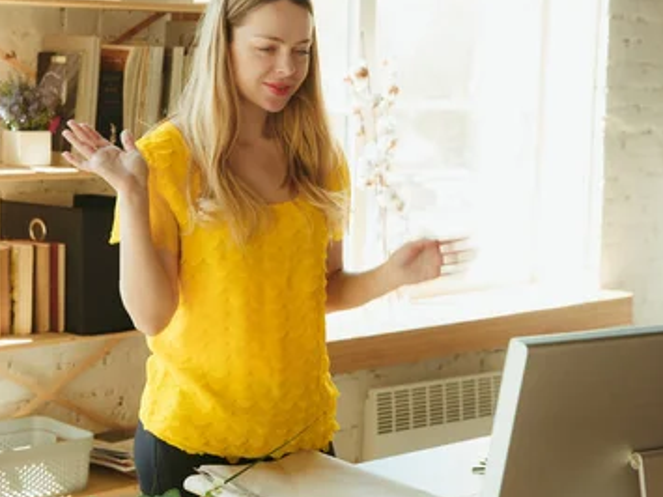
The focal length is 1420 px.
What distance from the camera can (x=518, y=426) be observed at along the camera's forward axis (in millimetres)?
1537

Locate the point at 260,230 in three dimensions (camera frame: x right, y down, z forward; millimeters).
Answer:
(-117, -29, 2334)

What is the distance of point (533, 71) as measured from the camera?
16.3 feet

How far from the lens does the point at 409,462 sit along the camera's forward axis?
2431 millimetres

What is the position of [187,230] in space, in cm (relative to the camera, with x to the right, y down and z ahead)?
(-23, -3, 231)

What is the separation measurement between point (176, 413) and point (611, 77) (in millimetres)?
2945

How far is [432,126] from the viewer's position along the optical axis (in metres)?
4.68

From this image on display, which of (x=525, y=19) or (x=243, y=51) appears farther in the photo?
(x=525, y=19)

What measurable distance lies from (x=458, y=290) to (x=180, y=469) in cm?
260

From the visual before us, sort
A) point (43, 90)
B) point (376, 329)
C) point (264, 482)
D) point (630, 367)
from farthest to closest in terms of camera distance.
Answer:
point (376, 329) > point (43, 90) > point (264, 482) > point (630, 367)

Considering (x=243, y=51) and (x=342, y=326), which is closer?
(x=243, y=51)

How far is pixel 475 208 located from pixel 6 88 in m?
2.05

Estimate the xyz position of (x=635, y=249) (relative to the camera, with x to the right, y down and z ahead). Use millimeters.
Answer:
(1074, 4, 5069)

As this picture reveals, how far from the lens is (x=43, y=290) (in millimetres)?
3306

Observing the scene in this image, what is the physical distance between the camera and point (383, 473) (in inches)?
92.1

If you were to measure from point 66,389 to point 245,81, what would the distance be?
58.1 inches

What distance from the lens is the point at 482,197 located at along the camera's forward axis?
4.91 metres

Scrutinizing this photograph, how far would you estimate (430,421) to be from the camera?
4.44 m

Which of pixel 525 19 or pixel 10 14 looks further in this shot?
pixel 525 19

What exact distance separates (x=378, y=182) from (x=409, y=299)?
1.65ft

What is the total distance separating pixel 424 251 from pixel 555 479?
2.93 ft

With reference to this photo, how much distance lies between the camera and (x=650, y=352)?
5.29 ft

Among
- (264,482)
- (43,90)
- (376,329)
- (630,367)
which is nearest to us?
(630,367)
